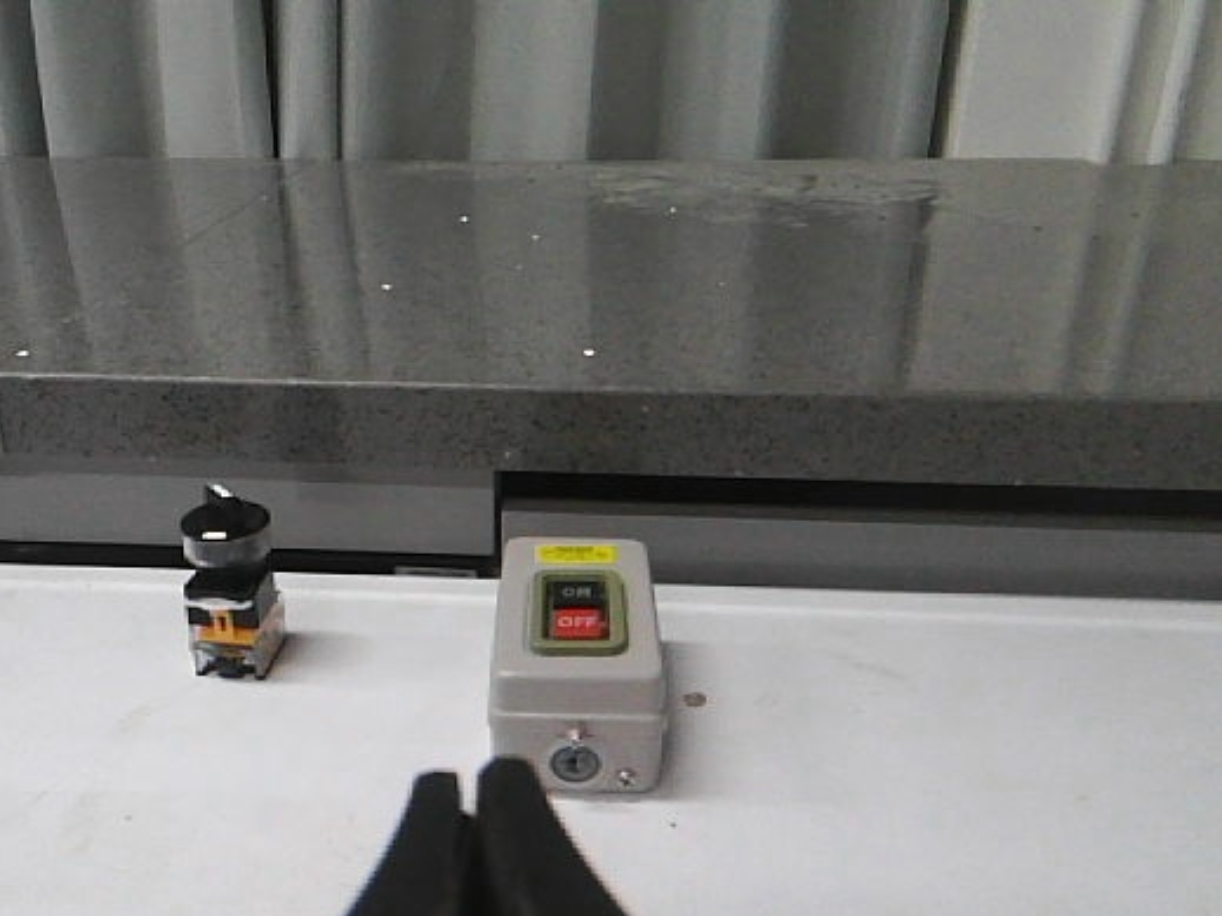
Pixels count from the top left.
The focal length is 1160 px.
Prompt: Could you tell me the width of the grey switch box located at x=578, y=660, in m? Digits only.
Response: 0.056

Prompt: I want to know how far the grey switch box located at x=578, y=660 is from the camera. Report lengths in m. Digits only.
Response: 0.384

